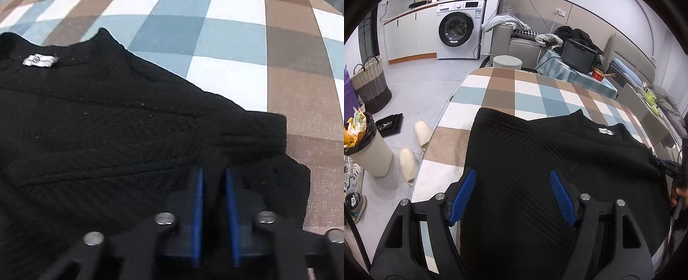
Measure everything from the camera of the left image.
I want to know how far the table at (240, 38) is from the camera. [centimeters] Roughly 19.4 centimeters.
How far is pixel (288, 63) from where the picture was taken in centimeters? Roughly 17.3 centimeters.
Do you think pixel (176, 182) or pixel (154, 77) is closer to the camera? Pixel (176, 182).
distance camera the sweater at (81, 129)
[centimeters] Roughly 15.2 centimeters.
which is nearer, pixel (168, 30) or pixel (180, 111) Pixel (180, 111).
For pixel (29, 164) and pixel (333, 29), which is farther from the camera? Pixel (333, 29).
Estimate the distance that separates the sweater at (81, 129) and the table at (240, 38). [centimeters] Roughly 15.9 centimeters.
